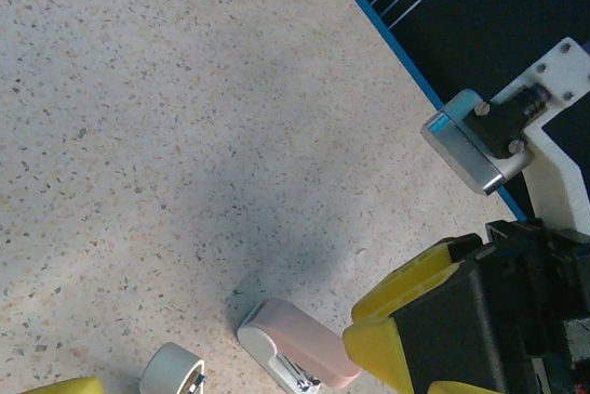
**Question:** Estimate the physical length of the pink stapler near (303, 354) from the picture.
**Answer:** 2.4 inches

